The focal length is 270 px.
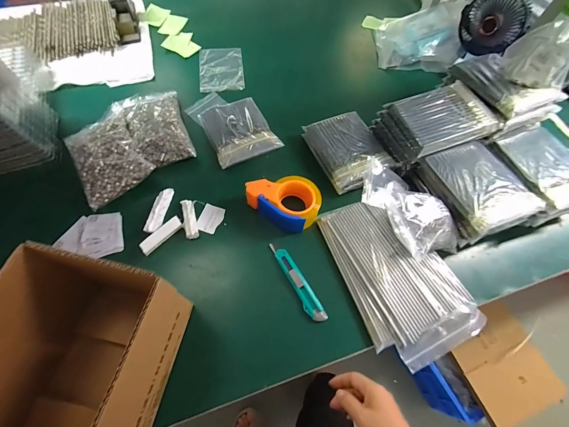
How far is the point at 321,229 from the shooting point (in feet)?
1.83

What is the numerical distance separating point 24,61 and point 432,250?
3.502ft

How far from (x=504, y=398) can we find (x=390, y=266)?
1382 mm

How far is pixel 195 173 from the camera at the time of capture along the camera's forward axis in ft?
2.05

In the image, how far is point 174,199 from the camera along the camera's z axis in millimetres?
599

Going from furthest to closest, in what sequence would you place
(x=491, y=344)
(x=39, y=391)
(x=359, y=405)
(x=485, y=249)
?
(x=491, y=344) > (x=485, y=249) > (x=39, y=391) > (x=359, y=405)

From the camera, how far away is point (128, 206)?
579mm

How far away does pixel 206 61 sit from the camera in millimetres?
821

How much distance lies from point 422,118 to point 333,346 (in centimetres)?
49.0

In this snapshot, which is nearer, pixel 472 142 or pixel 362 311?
pixel 362 311

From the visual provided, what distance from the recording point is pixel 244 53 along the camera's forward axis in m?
0.86

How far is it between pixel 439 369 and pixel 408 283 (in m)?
0.70

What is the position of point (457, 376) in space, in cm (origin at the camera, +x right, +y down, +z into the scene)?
(58.8, 55.4, 93.3)

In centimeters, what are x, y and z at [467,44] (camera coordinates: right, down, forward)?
(52.9, -49.0, 79.4)

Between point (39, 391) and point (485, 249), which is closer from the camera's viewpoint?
point (39, 391)

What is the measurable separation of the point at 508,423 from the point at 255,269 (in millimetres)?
1534

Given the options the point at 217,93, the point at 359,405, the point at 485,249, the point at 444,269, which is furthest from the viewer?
the point at 217,93

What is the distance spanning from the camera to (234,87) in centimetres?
76.9

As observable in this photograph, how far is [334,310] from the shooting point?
0.52m

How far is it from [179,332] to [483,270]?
22.68 inches

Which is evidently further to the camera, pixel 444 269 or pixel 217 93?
pixel 217 93

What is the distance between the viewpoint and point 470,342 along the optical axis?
0.96 metres

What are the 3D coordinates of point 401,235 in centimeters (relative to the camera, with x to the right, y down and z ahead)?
(19.8, 3.8, 46.3)
